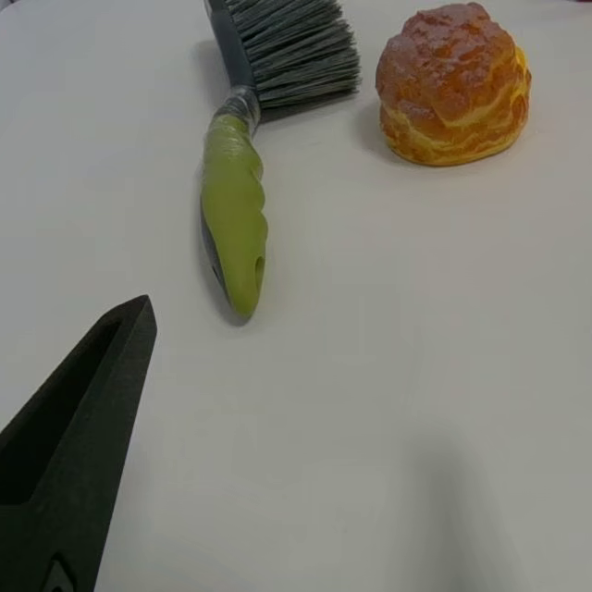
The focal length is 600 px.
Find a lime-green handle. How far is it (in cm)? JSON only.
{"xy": [231, 186], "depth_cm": 25.5}
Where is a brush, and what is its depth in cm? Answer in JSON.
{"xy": [284, 38], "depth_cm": 32.4}
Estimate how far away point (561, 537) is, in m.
0.170
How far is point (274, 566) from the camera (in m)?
0.178
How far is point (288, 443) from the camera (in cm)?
20.5
